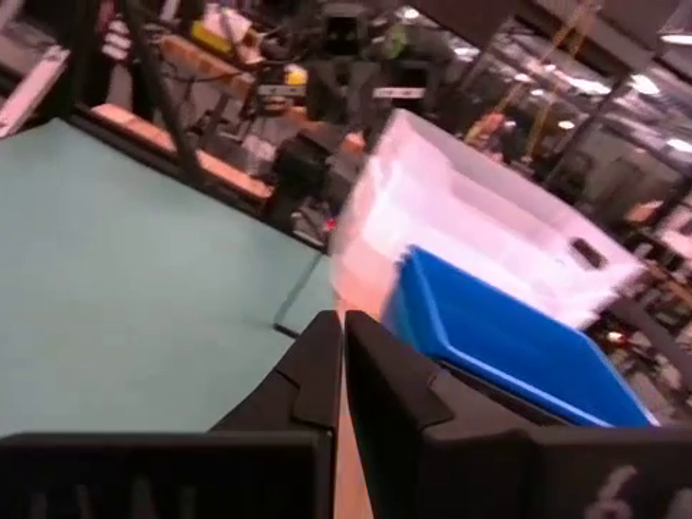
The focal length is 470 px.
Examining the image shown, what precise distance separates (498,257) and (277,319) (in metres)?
0.292

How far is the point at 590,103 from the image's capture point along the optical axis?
374.6cm

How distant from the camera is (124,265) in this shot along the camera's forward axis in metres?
0.477

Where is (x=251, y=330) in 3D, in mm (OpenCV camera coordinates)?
(-104, 78, 501)

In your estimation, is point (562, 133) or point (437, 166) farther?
point (562, 133)

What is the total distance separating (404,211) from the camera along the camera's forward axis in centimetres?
31.9

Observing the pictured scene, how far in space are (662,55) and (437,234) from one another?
4400mm

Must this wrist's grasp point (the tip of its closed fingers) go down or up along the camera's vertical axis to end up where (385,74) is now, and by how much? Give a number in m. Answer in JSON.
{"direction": "up", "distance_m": 0.211}

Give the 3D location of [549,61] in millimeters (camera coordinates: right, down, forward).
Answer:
(1524, -1491, 3606)

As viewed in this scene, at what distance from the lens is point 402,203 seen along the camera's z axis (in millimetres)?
320

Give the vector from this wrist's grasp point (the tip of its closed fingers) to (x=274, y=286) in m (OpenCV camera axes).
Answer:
(-0.095, 0.016, 0.490)

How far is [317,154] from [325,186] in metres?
0.050

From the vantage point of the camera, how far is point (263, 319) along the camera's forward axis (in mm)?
529

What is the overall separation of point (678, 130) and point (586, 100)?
2.636 feet

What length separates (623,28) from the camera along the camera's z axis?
3574 mm

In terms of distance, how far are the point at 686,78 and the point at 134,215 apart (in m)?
4.527

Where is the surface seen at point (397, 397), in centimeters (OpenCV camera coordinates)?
(0.7, 1.9, 6.6)

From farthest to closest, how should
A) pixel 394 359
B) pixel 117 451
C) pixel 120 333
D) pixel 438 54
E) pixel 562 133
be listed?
pixel 562 133
pixel 438 54
pixel 120 333
pixel 394 359
pixel 117 451

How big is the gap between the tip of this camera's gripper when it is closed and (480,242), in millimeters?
240

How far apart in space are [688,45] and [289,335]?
4.457 meters

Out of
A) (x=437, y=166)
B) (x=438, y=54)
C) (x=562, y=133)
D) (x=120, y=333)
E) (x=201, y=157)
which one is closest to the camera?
(x=437, y=166)

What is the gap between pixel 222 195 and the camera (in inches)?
28.14

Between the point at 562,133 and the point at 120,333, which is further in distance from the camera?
the point at 562,133

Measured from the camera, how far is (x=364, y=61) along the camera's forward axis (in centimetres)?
47.9

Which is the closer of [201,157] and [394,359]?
[394,359]

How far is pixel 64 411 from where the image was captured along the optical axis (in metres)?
0.314

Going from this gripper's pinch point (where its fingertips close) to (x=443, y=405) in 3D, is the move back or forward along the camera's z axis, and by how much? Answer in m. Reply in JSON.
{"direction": "back", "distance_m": 0.046}
